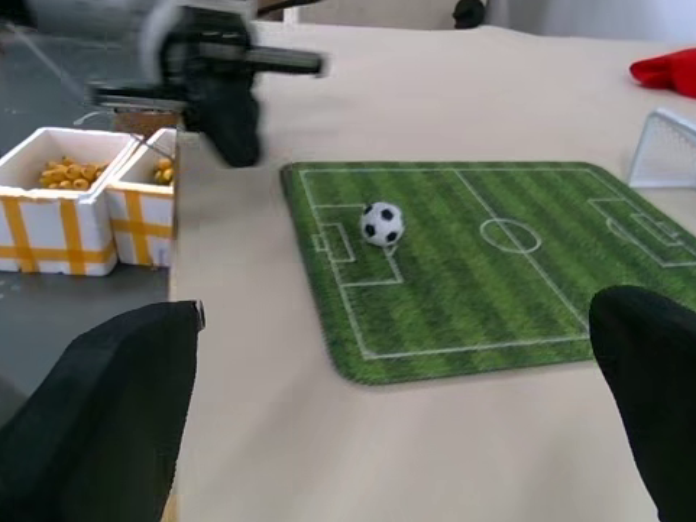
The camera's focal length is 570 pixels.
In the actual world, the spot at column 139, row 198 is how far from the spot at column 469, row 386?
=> 134.2 centimeters.
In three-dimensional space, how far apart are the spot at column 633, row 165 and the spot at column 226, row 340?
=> 30.9 centimeters.
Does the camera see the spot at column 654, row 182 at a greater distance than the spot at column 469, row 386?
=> Yes.
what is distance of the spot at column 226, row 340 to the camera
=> 23.1 centimeters.
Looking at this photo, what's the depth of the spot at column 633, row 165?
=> 38.7 centimeters.
